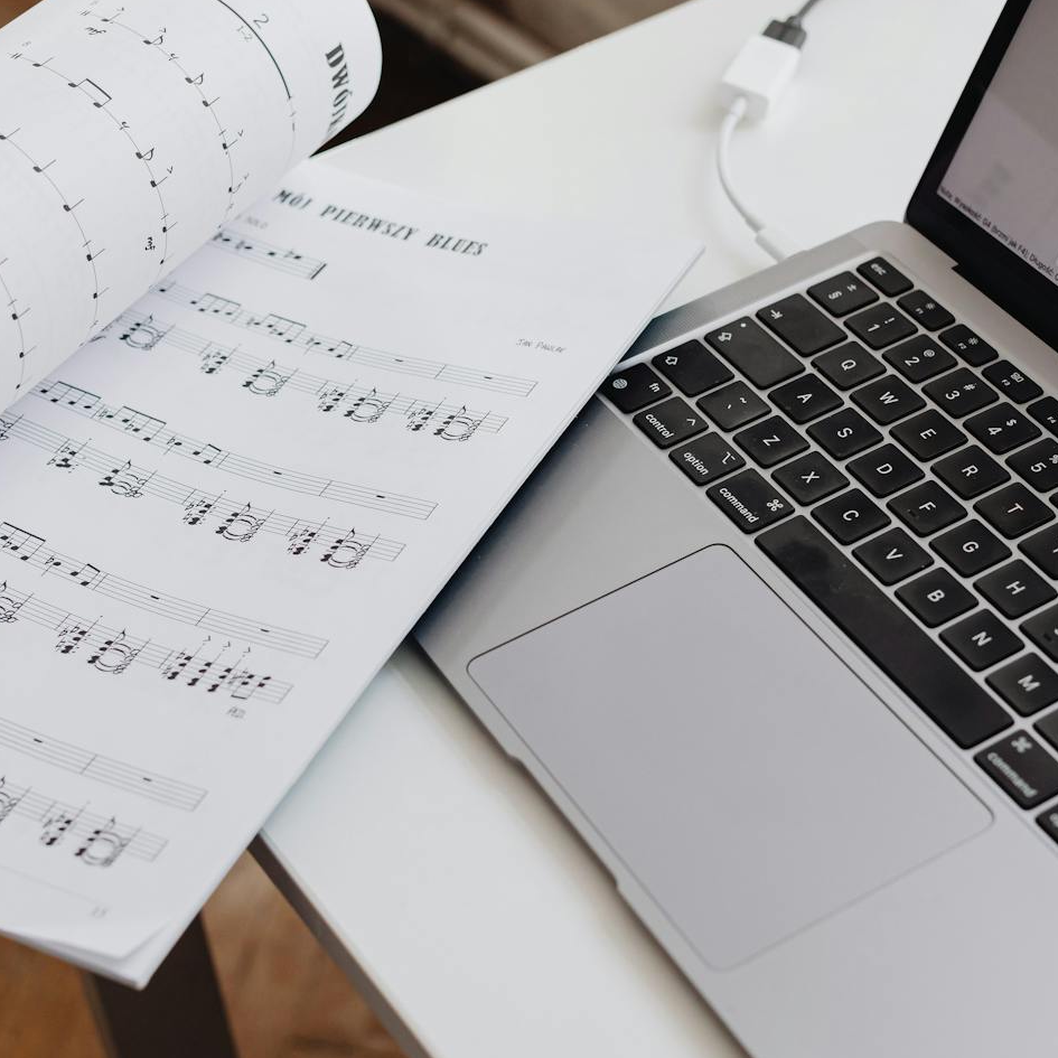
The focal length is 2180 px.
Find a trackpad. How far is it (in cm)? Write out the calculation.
Pixel: (726, 752)
Edge pixels: (527, 635), (915, 867)
Span in pixels = sqrt((915 - 527)**2 + (867 - 635)**2) = 452 px
True span ~ 11.6 cm
Depth = focal length * true span / span in pixels = 2180 * 11.6 / 452 = 55.9 cm
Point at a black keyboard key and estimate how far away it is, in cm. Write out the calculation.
Pixel: (886, 633)
Edge pixels: (776, 527), (993, 736)
Span in pixels = sqrt((993 - 776)**2 + (736 - 527)**2) = 301 px
True span ~ 8.0 cm
Depth = focal length * true span / span in pixels = 2180 * 8.0 / 301 = 57.9 cm
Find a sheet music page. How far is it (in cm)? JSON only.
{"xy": [155, 570], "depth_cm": 60.2}
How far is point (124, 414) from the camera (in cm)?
64.6
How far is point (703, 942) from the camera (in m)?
0.53
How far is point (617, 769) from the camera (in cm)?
55.8
